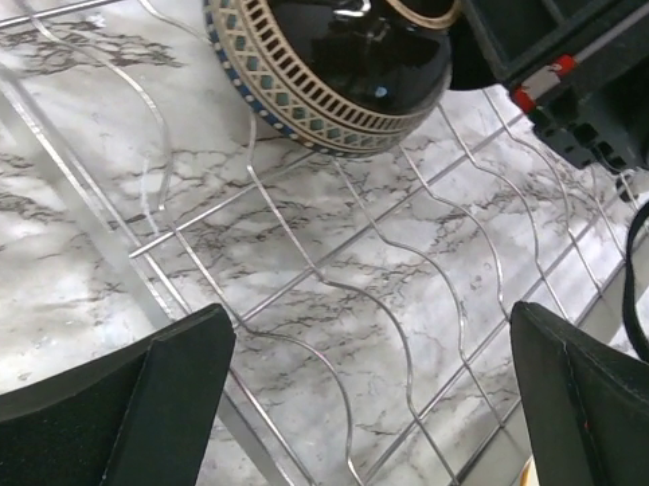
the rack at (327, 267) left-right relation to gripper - left
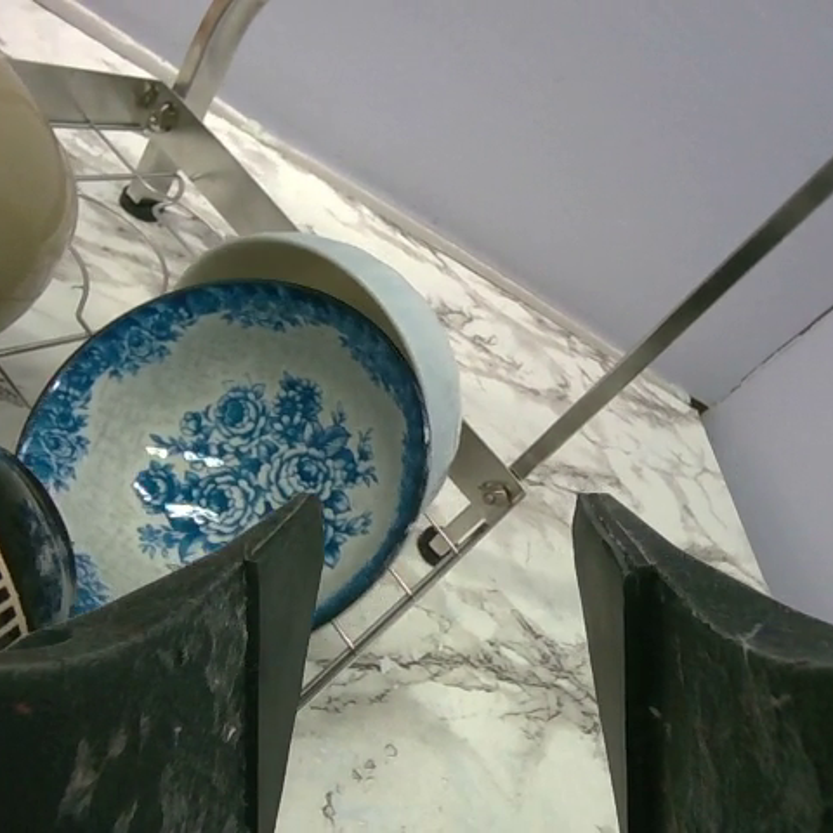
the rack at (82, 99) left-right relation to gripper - left
